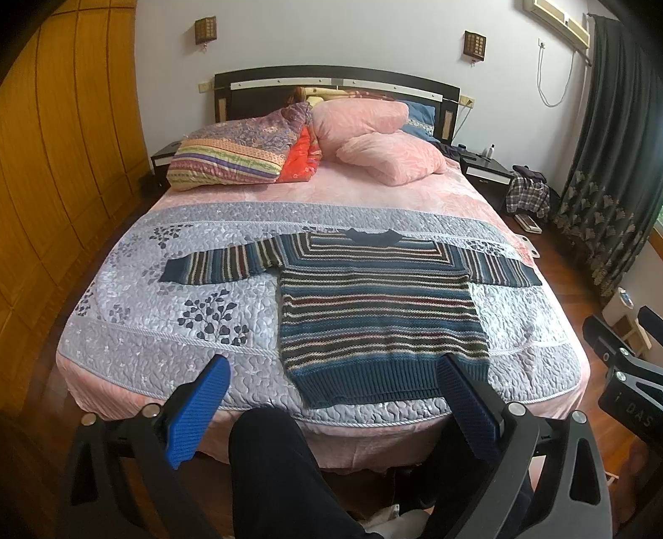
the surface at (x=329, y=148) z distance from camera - 135.7 centimeters
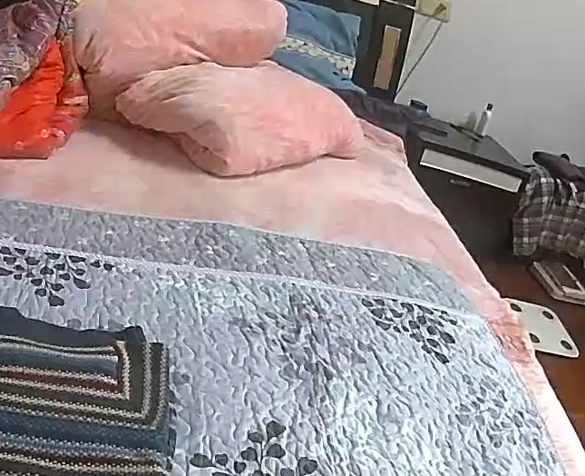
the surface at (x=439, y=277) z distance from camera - 142.7 centimeters
